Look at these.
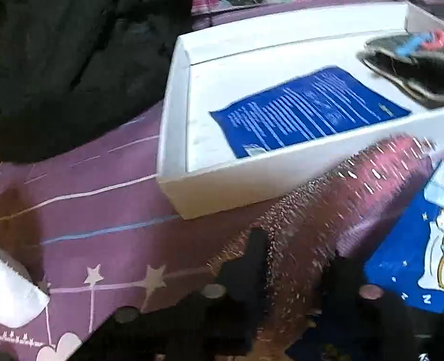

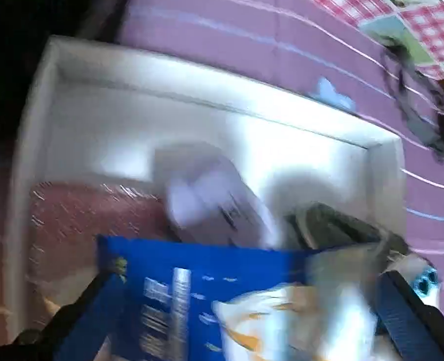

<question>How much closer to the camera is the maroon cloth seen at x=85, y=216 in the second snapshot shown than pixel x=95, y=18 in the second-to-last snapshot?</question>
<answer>7.4 centimeters</answer>
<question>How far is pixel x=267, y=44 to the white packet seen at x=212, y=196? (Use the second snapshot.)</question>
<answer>15.6 centimeters</answer>
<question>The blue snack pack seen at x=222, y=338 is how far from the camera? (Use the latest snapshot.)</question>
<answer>11.9 centimeters</answer>
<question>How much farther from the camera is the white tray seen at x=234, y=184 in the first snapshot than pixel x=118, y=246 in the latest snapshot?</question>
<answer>3.5 centimeters</answer>
